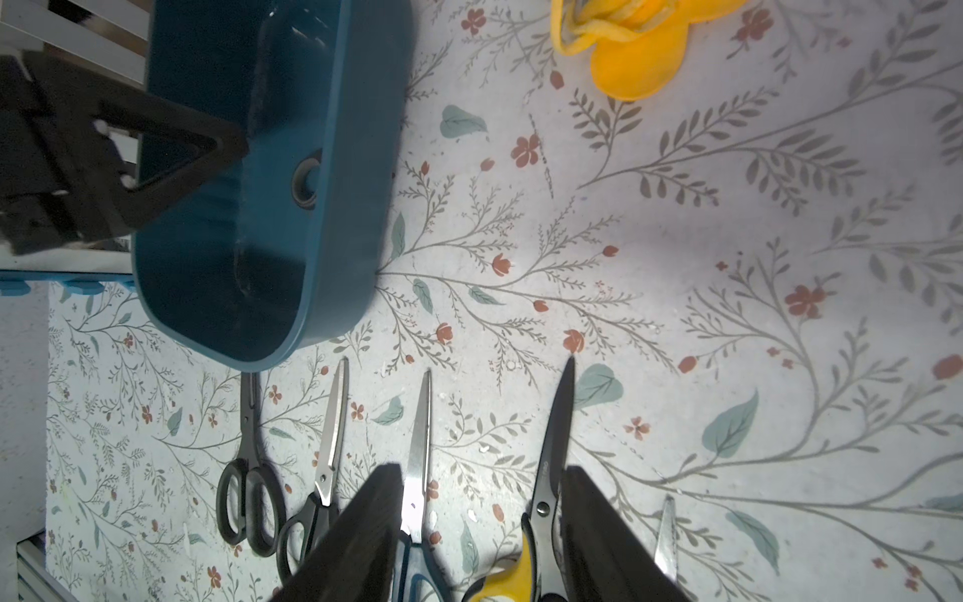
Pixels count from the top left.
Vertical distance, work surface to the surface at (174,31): 0.057 m
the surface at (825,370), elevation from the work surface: 0.000 m
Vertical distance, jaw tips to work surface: 0.099 m
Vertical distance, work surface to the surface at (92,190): 0.114 m
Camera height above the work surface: 0.186 m
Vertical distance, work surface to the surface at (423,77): 0.000 m
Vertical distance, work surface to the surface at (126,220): 0.103 m
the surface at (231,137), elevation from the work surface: 0.054 m
